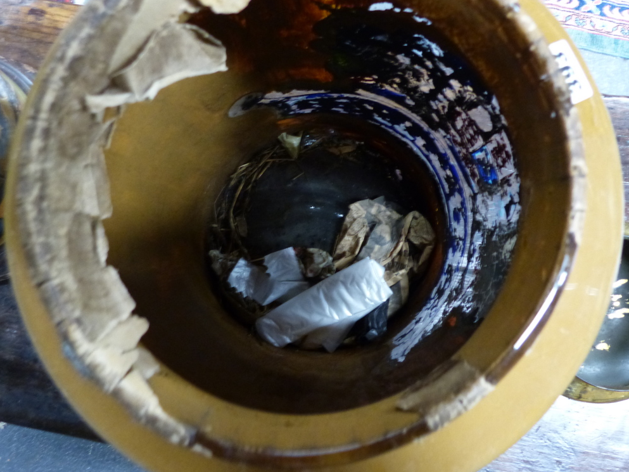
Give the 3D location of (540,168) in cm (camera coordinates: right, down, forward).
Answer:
(15, -5, 29)

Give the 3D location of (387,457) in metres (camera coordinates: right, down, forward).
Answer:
(0.05, 0.14, 0.27)

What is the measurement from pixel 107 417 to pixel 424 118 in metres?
0.41

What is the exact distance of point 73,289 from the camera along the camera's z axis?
26 cm

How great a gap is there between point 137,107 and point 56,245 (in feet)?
0.50

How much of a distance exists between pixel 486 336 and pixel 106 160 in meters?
0.32

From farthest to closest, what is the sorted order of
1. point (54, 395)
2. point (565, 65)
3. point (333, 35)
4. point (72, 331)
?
point (54, 395) → point (333, 35) → point (565, 65) → point (72, 331)

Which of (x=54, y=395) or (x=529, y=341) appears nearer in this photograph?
(x=529, y=341)

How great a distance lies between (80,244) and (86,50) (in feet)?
0.39

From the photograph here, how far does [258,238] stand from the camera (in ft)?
2.08

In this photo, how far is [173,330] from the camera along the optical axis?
1.34ft

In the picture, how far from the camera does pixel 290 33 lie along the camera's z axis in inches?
16.2

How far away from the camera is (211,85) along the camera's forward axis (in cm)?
43

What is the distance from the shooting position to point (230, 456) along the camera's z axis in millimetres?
253

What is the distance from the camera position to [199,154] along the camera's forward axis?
1.65 feet

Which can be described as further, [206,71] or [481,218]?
[481,218]

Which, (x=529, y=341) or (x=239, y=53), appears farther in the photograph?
(x=239, y=53)

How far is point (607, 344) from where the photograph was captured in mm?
583

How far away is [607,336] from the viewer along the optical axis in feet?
1.92

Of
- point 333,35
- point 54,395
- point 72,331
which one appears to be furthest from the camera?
point 54,395

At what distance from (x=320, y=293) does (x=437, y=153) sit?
0.22 meters

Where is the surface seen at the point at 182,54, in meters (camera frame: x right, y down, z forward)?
(-0.10, -0.14, 0.33)

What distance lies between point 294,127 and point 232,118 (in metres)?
0.12
